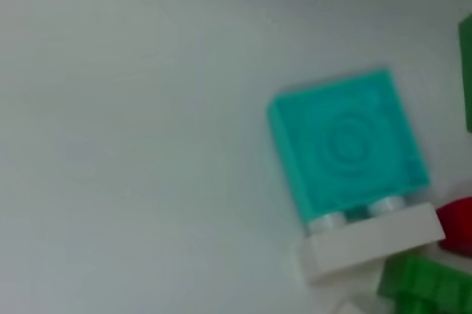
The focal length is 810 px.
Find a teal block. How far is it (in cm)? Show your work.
Position in the image: (342, 134)
Opposite edges: (284, 165), (408, 124)
Apparent size = √((408 - 284)² + (165 - 124)²) = 131 px
Physical size ≈ 3.3 cm
Depth = focal length · physical size / apparent size = 810 · 3.3 / 131 = 20.4 cm
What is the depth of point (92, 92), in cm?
21.4
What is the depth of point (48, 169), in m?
0.207
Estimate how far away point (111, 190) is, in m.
0.207
